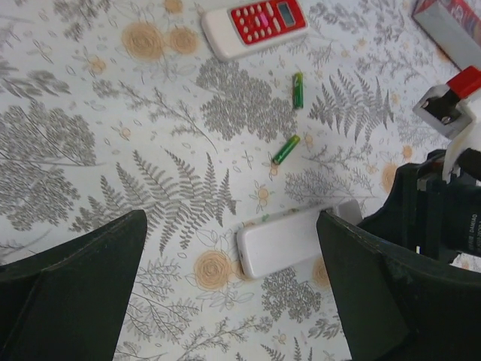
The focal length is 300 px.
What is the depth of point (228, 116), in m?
0.319
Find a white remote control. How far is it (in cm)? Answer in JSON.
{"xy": [239, 31], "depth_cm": 31.4}
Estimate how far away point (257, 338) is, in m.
0.314
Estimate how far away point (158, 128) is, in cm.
28.8
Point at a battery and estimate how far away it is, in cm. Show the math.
Location: (297, 94)
Opposite edges: (298, 72), (298, 108)
Size in pixels = 108 − 72 = 36 px
Physical size ≈ 4.5 cm
Distance = focal length × physical size ÷ size in pixels = 300 × 4.5 ÷ 36 = 37.5 cm
